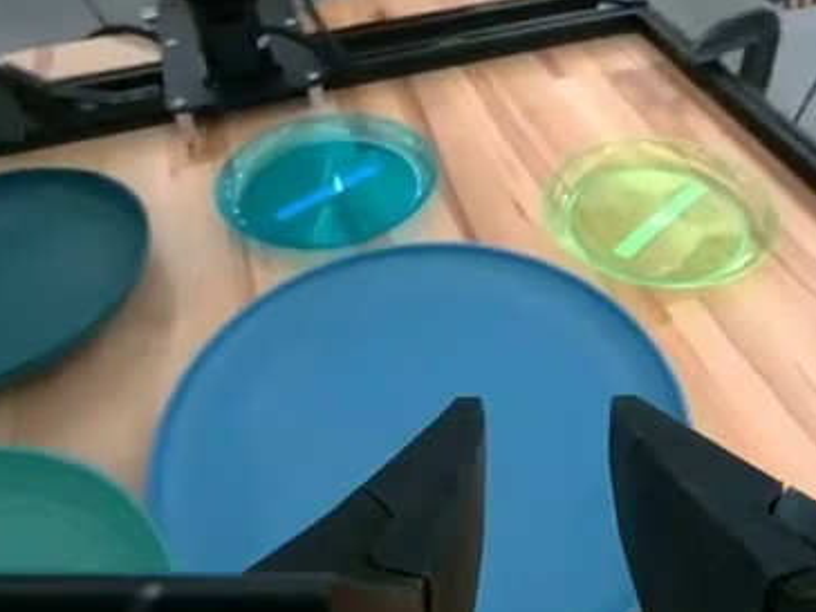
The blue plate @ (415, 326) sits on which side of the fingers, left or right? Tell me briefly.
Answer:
Relative to the end effector, the blue plate @ (415, 326) falls on the left.
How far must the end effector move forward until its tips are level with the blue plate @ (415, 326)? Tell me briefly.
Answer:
Looking down the gripper's axis, the fingertips are behind the blue plate @ (415, 326) by 29.1 centimeters.
